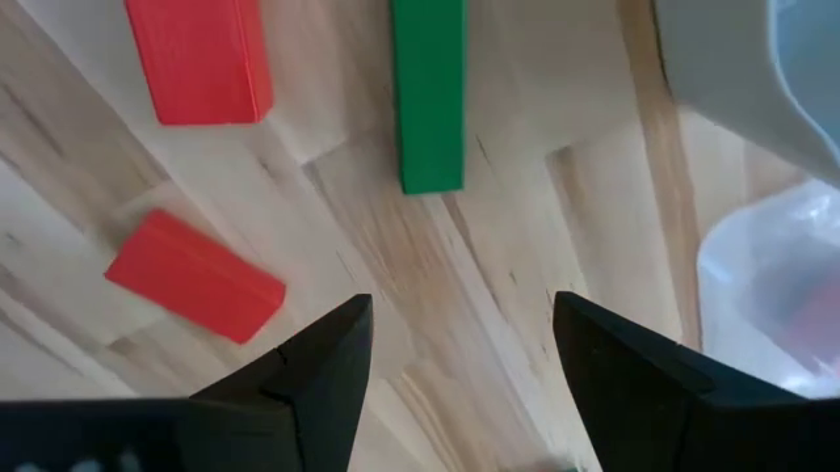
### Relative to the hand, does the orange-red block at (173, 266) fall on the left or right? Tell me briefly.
Left, no doubt.

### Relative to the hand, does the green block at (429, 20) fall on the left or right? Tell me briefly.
Left, no doubt.

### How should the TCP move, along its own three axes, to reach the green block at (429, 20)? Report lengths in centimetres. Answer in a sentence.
It's 1.0 centimeters to the left, 7.3 centimeters up and 5.7 centimeters forward in the gripper's frame.

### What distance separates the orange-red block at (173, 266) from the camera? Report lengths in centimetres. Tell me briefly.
Roughly 16.3 centimeters.

